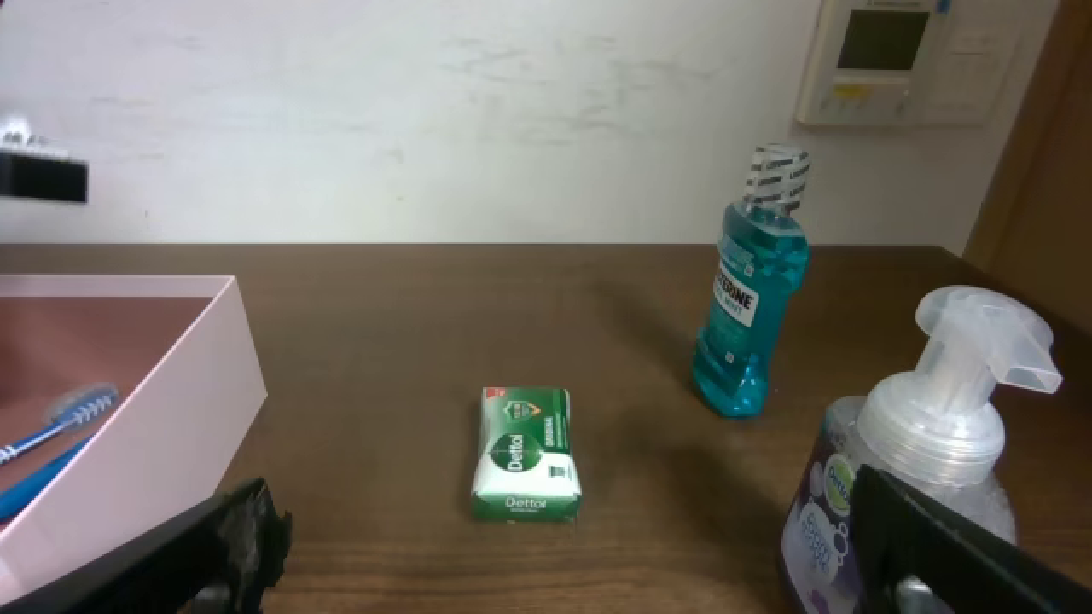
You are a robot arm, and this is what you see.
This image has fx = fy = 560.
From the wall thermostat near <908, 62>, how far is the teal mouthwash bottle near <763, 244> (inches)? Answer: 15.8
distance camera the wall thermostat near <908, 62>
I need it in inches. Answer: 22.2
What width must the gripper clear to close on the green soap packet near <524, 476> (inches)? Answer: 1.9
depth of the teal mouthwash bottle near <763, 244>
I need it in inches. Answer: 12.9
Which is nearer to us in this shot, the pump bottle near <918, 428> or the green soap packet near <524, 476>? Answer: pump bottle
